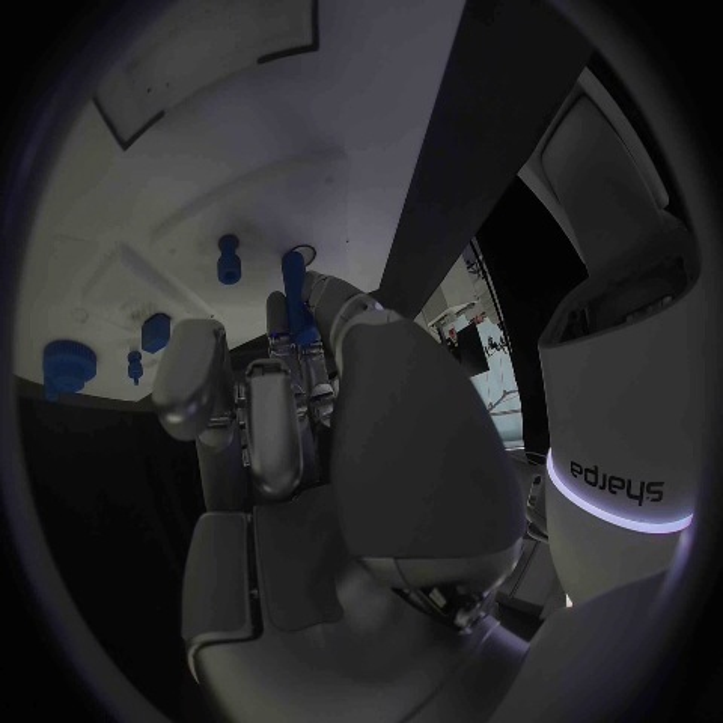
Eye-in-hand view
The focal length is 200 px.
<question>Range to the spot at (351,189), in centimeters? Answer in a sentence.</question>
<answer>The depth of the spot at (351,189) is 10.6 cm.</answer>
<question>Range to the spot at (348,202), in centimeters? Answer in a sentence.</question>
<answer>The spot at (348,202) has a depth from the camera of 11.5 cm.</answer>
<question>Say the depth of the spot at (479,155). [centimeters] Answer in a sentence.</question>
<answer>Measured from the camera, the spot at (479,155) is 10.5 cm away.</answer>
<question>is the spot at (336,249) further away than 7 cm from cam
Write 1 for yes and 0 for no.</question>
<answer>1</answer>
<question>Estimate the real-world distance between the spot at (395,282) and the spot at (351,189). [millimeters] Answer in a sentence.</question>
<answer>distance from the spot at (395,282) to the spot at (351,189) is roughly 154 mm</answer>
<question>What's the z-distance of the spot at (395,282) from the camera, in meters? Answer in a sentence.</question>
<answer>In camera coordinates, the spot at (395,282) has a depth of 0.251 m.</answer>
